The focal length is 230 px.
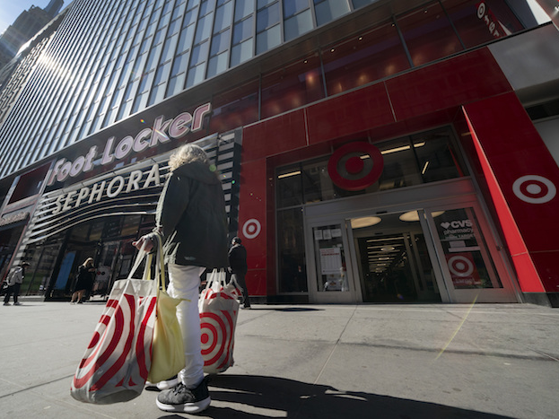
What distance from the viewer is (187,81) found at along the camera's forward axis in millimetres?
11621

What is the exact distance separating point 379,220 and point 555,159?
3899 millimetres

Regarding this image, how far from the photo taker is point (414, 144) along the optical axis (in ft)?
22.1

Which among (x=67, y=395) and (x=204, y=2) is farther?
(x=204, y=2)

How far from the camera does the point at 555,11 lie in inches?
219

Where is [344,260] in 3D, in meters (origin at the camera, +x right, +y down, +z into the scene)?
(1.77, 1.40, 6.35)

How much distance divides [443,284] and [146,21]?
25009 mm

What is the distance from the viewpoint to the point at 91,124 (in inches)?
590

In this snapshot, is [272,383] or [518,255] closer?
[272,383]

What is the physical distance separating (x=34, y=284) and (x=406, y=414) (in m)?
16.2

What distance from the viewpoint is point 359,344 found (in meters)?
2.25

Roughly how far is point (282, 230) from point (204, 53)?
10.7 metres

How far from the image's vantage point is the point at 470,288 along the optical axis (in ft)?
16.8

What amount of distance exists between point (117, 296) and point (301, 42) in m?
10.3

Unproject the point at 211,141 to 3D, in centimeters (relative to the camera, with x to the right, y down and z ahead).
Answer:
(-268, -267, 888)

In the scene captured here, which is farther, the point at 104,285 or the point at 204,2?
the point at 204,2

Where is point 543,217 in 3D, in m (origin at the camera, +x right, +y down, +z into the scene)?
(4.86, 0.15, 4.34)

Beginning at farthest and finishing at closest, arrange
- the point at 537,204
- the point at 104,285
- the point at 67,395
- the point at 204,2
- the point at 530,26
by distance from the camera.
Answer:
1. the point at 204,2
2. the point at 104,285
3. the point at 530,26
4. the point at 537,204
5. the point at 67,395

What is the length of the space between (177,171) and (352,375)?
6.35 ft

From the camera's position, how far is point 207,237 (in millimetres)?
1707

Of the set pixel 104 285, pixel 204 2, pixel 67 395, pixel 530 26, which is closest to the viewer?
pixel 67 395

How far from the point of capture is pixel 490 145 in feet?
16.7

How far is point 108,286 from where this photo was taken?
10359mm
